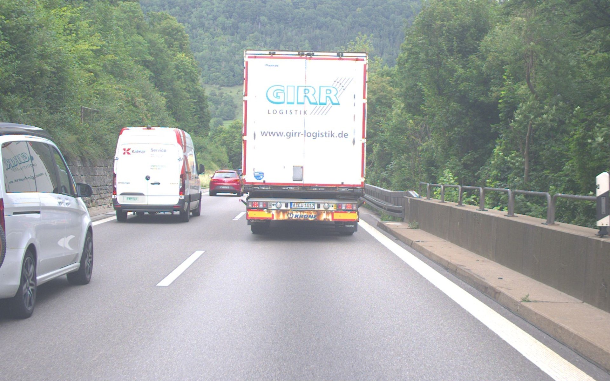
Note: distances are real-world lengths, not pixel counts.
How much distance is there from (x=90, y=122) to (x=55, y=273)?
2325 centimetres

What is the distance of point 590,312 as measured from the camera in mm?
10875

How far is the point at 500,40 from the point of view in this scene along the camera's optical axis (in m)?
46.7

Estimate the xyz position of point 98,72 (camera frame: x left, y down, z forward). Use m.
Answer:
(6.81, -3.76, 36.22)

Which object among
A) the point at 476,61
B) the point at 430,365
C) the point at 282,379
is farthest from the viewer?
the point at 476,61

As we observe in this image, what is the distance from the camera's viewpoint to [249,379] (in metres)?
7.89

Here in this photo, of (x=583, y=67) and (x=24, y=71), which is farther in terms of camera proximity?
(x=583, y=67)

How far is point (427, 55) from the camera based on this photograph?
6107 cm

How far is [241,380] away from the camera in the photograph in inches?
308

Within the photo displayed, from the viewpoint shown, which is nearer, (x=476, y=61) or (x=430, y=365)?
(x=430, y=365)

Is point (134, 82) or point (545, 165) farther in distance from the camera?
point (134, 82)

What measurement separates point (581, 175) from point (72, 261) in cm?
2195

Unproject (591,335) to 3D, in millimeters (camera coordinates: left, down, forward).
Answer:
(-2458, 1263, 9272)

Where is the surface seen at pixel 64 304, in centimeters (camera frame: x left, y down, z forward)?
(263, 129, 1199)

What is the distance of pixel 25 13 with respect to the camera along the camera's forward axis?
2775 centimetres

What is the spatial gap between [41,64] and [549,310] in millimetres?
19892

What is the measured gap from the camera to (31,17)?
27.5 metres

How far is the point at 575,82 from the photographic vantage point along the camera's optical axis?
116ft

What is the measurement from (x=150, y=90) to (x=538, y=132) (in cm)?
2241

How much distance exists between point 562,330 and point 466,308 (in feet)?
7.41

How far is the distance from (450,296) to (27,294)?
521 cm

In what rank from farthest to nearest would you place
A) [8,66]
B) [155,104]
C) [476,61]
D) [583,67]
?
1. [155,104]
2. [476,61]
3. [583,67]
4. [8,66]

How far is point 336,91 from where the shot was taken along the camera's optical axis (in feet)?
71.1
